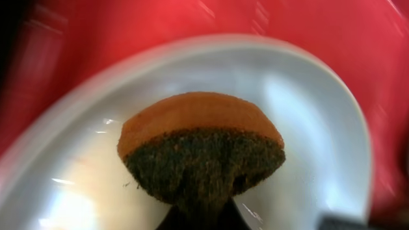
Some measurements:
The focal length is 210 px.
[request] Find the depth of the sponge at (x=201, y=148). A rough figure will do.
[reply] 0.07 m.
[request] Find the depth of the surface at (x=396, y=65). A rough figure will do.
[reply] 0.15 m.
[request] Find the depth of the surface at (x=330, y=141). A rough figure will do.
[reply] 0.12 m.
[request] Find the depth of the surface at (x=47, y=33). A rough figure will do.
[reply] 0.06 m.
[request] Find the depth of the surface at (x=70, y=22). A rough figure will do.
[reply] 0.07 m.
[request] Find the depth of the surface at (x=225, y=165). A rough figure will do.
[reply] 0.07 m.
